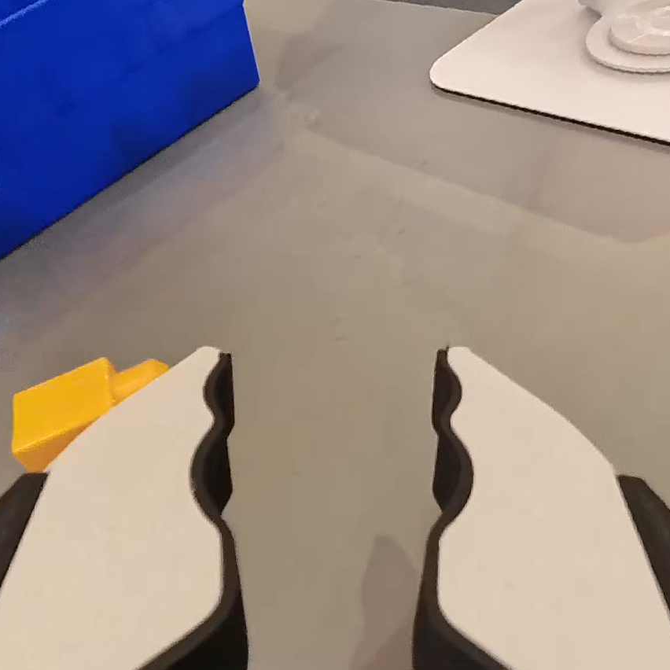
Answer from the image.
Operator: Tell me how far into the scene the blue bin at (5,104) sits, measured from the camera. Report lengths in centimeters. Tell me briefly.
Robot: 35 cm or so.
Operator: Is it more than 40 cm from the camera to the yellow one-stud block at (63,410)? Answer yes or no.
Robot: No
Operator: Am I right that the spot at pixel (377,432) is closer to the camera than the spot at pixel (91,156), or not? Answer yes or no.
Robot: Yes
Operator: the depth at the spot at pixel (334,86)? Report lengths in centimeters. Tell me briefly.
Robot: Looks like 43 cm.
Operator: How far into the scene is the spot at pixel (108,616), counting from the camera? Report lengths in centimeters. Tell me briefly.
Robot: Approximately 7 cm.
Operator: Estimate the distance between the camera and the spot at pixel (482,90). Report lengths in centimeters. Tell me briefly.
Robot: Around 37 cm.
Operator: What is the distance between the camera and the spot at pixel (212,211)? Report lengths in centimeters. Tell me briefly.
Robot: Approximately 36 cm.
